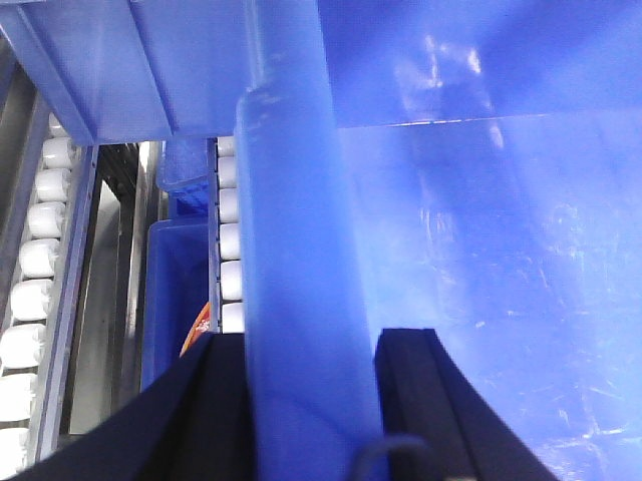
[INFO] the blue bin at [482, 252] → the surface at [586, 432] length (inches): 4
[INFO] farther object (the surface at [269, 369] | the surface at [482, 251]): surface at [482, 251]
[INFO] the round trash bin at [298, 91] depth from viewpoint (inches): Can't see any round trash bin
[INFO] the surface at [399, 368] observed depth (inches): 4
